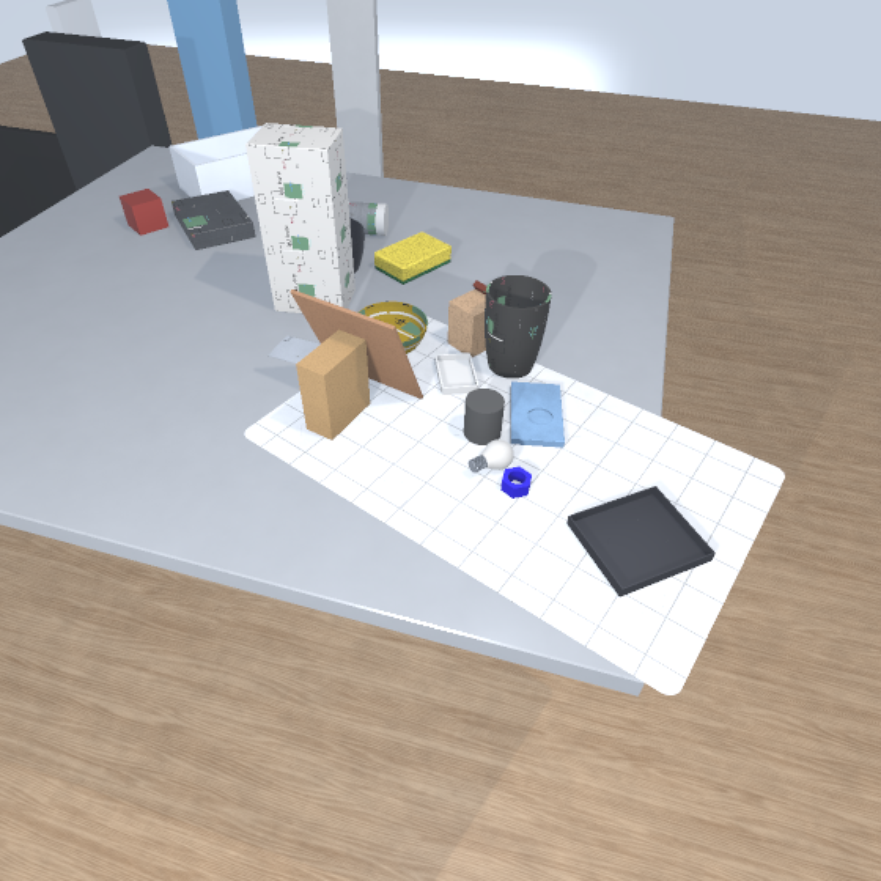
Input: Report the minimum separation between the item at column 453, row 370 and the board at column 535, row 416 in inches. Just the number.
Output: 1.8
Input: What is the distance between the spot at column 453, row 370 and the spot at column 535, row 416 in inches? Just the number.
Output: 5.7
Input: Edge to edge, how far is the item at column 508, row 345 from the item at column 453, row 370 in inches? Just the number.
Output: 0.8
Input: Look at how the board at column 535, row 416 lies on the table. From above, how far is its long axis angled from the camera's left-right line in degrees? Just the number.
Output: 86
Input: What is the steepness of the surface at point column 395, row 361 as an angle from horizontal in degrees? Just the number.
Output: 68
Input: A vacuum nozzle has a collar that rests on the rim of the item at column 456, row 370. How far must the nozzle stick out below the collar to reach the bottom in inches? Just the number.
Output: 0.4
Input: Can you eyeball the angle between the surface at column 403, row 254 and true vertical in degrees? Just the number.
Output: 90
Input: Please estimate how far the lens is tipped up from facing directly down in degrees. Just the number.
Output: 46
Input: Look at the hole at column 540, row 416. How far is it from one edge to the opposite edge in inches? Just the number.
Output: 1.3
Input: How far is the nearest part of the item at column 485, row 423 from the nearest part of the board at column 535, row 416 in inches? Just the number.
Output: 0.5
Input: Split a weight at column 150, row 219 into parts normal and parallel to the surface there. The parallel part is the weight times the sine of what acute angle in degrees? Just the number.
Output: 90
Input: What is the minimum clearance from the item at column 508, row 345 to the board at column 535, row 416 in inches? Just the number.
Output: 0.6
